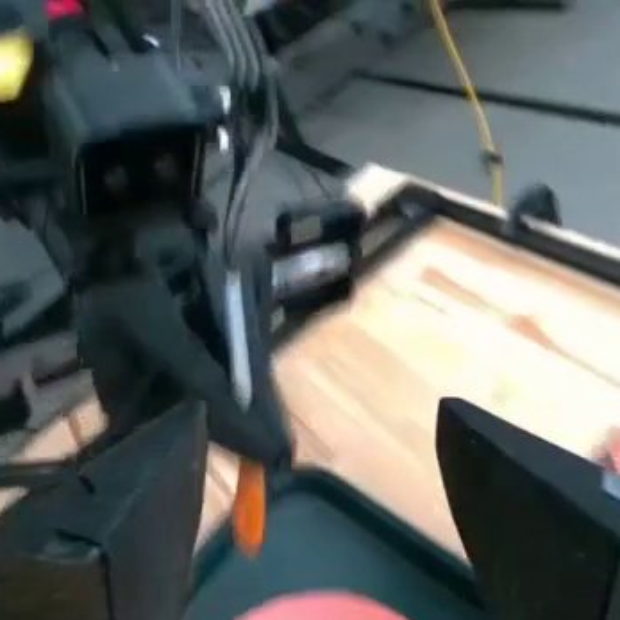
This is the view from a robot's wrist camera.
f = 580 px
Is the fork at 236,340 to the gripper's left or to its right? Left
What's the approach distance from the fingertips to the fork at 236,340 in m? 0.081 m
